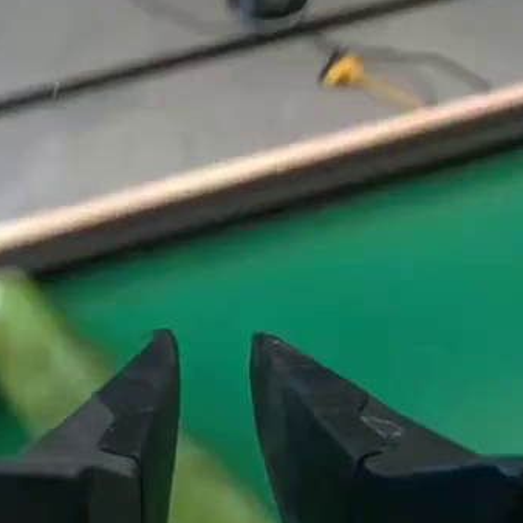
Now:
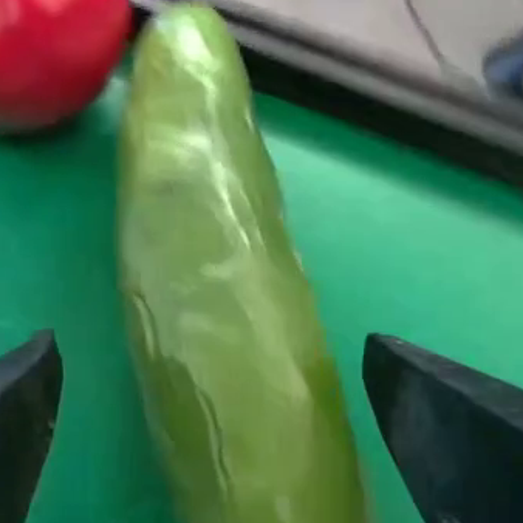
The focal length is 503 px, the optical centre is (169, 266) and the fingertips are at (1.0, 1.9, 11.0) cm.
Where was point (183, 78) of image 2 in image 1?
[25, 348]
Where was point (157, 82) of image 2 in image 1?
[10, 357]
